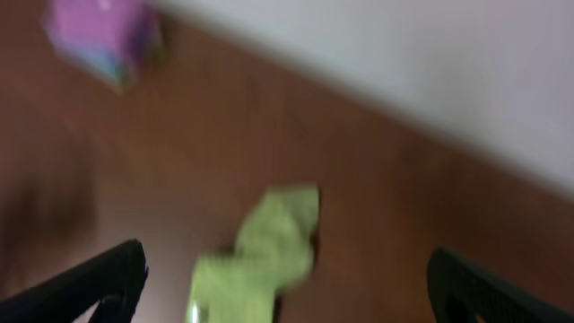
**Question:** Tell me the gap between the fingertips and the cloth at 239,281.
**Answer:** I estimate 40.6 cm.

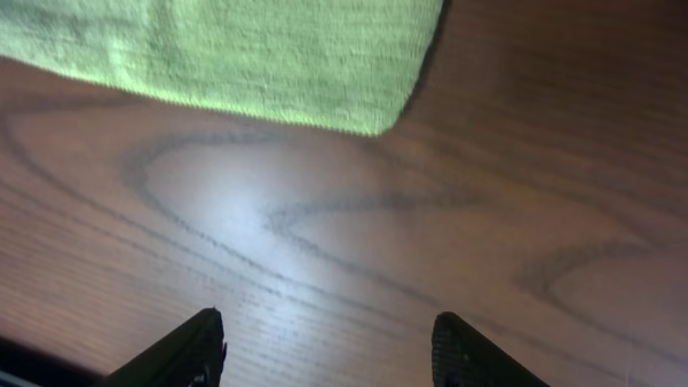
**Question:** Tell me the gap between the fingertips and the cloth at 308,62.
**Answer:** I estimate 14.0 cm.

